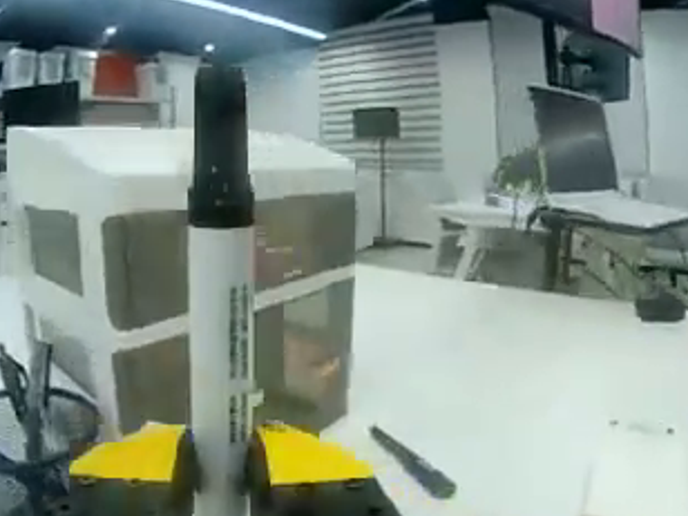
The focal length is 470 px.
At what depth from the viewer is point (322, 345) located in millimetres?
371

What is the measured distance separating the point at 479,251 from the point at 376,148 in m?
2.994

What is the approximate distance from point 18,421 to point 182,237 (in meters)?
0.144

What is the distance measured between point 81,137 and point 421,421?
1.212ft

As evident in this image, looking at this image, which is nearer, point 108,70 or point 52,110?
point 52,110

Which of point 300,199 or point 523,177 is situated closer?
point 300,199

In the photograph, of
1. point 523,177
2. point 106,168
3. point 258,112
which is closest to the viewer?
point 106,168

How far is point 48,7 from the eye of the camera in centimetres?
347.8

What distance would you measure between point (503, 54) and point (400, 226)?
2.200 metres

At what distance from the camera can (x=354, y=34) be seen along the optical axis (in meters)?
5.037

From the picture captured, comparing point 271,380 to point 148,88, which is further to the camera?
point 148,88

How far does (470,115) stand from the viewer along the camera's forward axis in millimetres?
4792

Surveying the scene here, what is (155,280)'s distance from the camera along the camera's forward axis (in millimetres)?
228

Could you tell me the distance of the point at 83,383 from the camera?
0.228 metres

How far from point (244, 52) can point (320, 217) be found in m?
5.909

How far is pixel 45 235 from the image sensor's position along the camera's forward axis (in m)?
0.241

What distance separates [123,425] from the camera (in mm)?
222

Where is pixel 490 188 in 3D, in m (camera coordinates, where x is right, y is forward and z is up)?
(1.129, 3.447, 0.488)

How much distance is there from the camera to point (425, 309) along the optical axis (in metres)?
0.748

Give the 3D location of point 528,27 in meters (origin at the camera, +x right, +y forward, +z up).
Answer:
(2.101, 4.329, 2.294)

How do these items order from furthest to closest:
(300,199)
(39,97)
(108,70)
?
1. (108,70)
2. (39,97)
3. (300,199)

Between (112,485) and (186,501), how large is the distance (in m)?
0.020

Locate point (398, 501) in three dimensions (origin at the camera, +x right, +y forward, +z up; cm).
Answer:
(4.8, 30.8, -17.4)
